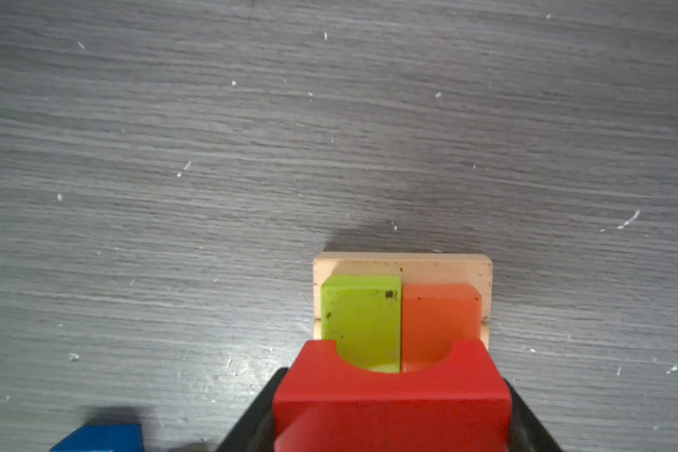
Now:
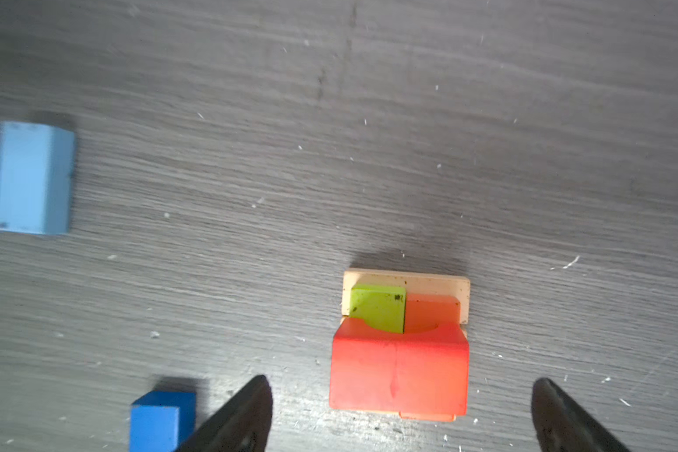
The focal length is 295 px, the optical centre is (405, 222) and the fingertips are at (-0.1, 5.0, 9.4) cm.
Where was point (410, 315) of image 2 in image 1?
[409, 319]
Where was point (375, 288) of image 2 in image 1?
[356, 283]
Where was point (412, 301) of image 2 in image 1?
[411, 299]
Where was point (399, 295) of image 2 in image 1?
[392, 291]
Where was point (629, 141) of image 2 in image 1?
out of view
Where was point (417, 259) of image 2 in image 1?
[415, 232]
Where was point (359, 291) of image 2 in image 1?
[333, 289]
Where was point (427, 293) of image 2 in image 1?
[432, 282]
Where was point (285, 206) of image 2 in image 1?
[223, 172]
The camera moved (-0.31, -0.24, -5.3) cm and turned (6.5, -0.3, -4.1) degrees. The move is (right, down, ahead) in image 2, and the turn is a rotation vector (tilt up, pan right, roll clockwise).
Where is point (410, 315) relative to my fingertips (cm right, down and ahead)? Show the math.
Match in image 1: (409, 319)
Lens distortion: small
Corrected for the turn = (409, 319) rotated by (-6.5, 0.3, 4.1) degrees = (402, 358)
Shift in y = 358 − 315 = 43 px
Pixels from centre = 358 − 222 = 136 px
Depth = (focal length × move down − pixels from centre × move ahead) / shift = (295 × (-0.24) − 136 × (-5.3)) / 43 = (-70.8 − (-720.8)) / 43 = 650 / 43 = 15.1 cm
Right of the camera ≈ 0.2 cm
Down from the camera ≈ 4.4 cm
Offset = (right, down, depth) − fingertips = (0.2, 4.4, 15.1) − (-0.1, 5.0, 9.4) = (0.3, -0.6, 5.7) cm
Is that point where the fingertips would close? no
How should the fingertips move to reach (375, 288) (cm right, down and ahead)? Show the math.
Match in image 1: (356, 283)
Lens distortion: small
Corrected for the turn = (356, 283) rotated by (-6.5, 0.3, 4.1) degrees = (351, 315)
Shift in y = 315 − 288 = 27 px
Pixels from centre = 315 − 222 = 93 px
Depth = (focal length × move down − pixels from centre × move ahead) / shift = (295 × (-0.24) − 93 × (-5.3)) / 27 = (-70.8 − (-492.9)) / 27 = 422.1 / 27 = 15.6 cm
Right of the camera ≈ -1.6 cm
Down from the camera ≈ 3.3 cm
Offset = (right, down, depth) − fingertips = (-1.6, 3.3, 15.6) − (-0.1, 5.0, 9.4) = (-1.5, -1.7, 6.2) cm
Is that point where the fingertips would close? no
